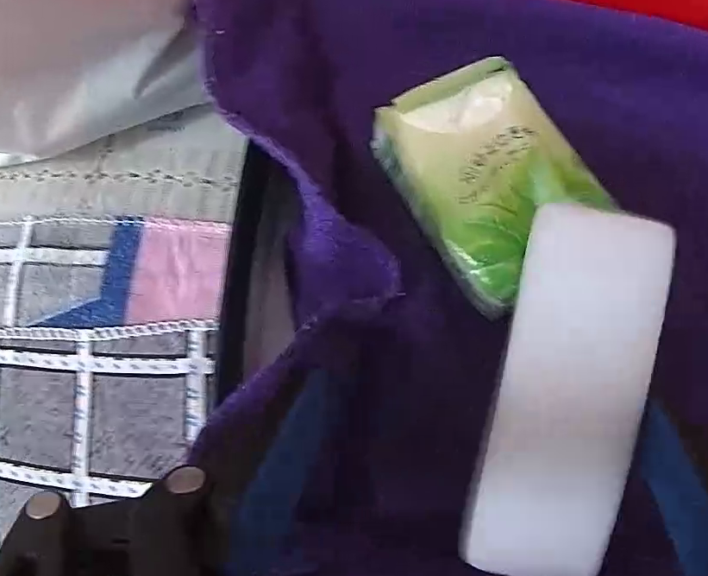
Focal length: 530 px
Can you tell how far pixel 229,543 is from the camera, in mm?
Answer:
about 73 mm
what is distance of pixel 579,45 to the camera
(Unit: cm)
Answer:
about 18.0 cm
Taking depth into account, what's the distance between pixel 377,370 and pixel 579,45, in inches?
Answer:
about 5.8 in
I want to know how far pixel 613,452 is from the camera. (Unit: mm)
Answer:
about 96 mm
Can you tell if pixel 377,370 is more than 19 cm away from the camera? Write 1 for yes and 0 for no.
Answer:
0
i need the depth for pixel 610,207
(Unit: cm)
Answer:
about 15.0 cm
